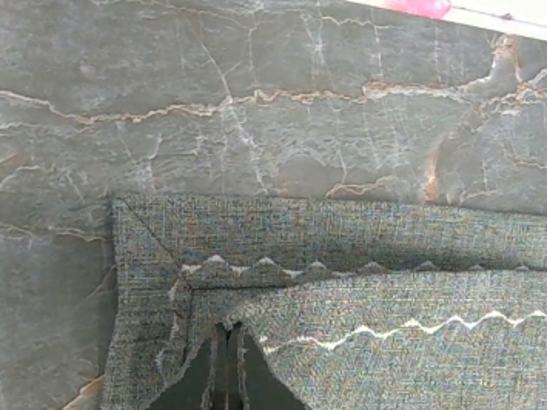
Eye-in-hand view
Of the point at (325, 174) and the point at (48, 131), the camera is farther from the point at (325, 174).
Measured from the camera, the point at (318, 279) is 8 inches away.
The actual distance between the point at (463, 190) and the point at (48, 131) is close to 6 inches.
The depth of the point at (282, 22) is 8 inches.
